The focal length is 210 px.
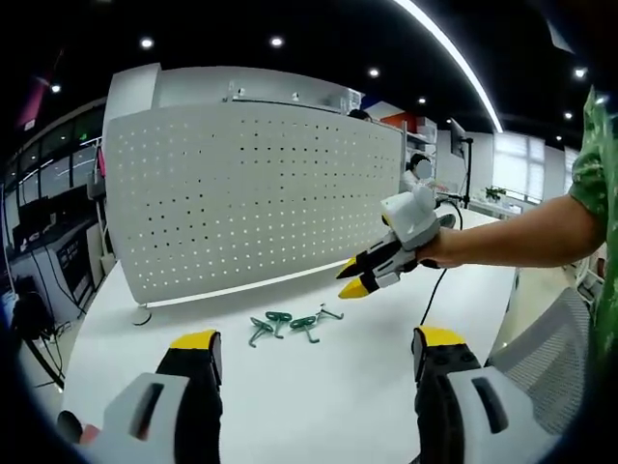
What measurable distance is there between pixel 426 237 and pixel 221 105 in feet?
1.271

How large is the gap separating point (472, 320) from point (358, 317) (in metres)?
0.238

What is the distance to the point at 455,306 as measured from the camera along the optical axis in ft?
1.095

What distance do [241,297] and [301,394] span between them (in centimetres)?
23.9

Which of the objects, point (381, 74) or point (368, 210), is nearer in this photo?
point (368, 210)

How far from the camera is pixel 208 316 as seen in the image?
31.3 centimetres

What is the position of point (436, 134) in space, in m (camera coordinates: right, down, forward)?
(3.357, -2.789, 4.349)

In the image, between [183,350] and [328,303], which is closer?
[183,350]

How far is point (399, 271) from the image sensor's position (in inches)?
11.10

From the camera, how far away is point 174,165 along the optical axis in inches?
10.55

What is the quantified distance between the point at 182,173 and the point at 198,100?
267.7cm

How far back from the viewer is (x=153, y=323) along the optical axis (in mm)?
263

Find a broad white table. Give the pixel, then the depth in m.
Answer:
(319,386), 0.206 m

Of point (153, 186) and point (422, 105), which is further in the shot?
point (422, 105)

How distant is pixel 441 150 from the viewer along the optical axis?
442.1cm

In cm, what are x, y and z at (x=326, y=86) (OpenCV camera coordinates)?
(21.0, -254.2, 277.7)

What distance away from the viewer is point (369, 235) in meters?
0.556

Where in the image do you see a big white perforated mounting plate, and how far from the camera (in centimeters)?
(251,194), 35.9 centimeters

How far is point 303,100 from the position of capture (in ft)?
8.773
